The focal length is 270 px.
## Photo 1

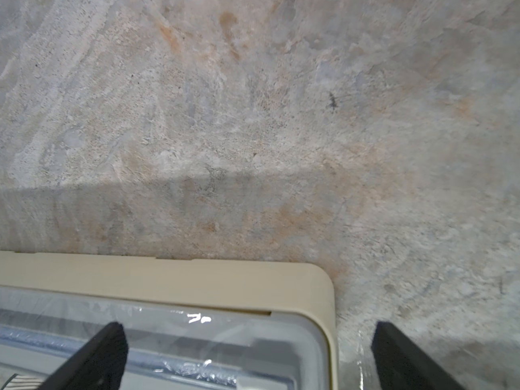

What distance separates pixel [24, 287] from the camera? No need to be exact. Roughly 15 cm from the viewpoint.
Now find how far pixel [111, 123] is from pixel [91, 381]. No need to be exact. Around 17 cm, point to point.
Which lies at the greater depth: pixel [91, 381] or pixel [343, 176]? The more distant is pixel [343, 176].
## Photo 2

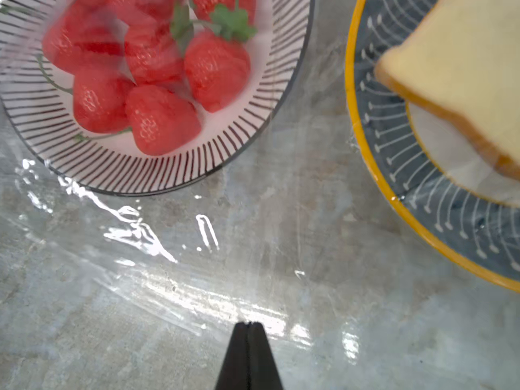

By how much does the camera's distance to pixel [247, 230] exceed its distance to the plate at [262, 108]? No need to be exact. Looks like 3 cm.
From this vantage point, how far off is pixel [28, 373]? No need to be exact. 21 cm, roughly.
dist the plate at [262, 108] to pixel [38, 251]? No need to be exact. About 20 cm.
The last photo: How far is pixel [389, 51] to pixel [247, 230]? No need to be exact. approx 13 cm
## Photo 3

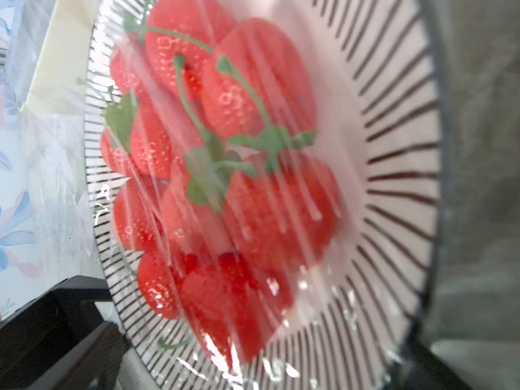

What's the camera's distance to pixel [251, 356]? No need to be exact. Estimated at 11 cm.
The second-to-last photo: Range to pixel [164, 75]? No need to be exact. 16 cm from the camera.
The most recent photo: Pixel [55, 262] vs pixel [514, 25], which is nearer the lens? Going with pixel [514, 25].
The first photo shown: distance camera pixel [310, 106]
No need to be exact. About 16 cm.
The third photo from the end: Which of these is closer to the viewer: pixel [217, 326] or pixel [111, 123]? Pixel [217, 326] sits closer.
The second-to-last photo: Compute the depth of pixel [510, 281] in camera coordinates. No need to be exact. About 14 cm.
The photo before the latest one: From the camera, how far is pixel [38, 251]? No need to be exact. Pixel [38, 251] sits about 21 cm away.
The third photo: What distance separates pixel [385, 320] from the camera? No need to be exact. About 9 cm.
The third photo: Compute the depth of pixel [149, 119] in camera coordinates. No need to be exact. It's 11 cm away.
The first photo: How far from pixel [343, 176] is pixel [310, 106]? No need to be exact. 4 cm or so.
